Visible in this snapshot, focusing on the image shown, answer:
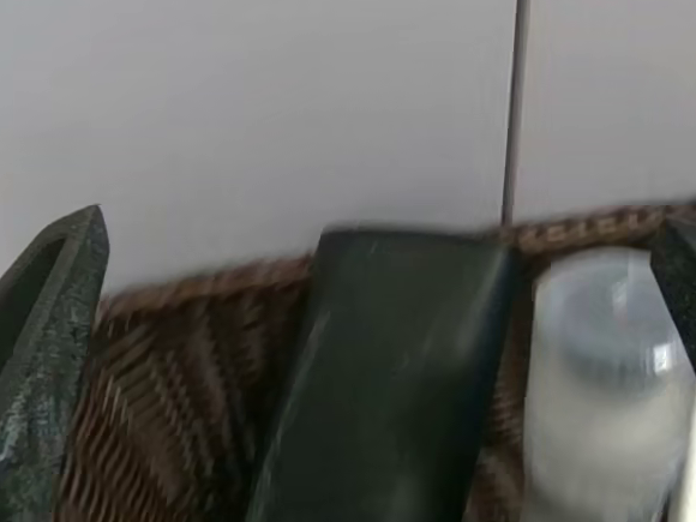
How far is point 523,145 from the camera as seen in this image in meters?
0.291

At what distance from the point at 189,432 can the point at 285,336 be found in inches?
2.23

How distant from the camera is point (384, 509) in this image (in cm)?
23.2

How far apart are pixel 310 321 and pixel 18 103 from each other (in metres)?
0.119

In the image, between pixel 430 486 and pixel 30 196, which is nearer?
pixel 430 486

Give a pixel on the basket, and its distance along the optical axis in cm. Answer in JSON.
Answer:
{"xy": [142, 445], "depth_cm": 29.1}

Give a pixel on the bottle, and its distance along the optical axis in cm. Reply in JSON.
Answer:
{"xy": [595, 445], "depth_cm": 19.4}

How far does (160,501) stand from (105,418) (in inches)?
1.85

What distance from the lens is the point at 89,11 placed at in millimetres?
233

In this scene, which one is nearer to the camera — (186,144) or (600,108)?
(186,144)

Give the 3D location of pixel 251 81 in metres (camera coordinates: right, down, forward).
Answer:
(-0.032, -0.060, 0.256)

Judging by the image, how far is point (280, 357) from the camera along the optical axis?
11.99 inches

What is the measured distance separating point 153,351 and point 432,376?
0.109 meters

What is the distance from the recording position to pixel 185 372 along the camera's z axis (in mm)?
298

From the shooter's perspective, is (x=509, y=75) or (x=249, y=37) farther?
(x=509, y=75)

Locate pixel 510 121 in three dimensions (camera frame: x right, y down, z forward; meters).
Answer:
(0.059, -0.051, 0.283)

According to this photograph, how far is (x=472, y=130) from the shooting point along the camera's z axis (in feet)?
0.927

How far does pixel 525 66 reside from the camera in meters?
0.271

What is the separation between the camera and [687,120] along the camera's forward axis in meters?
0.297
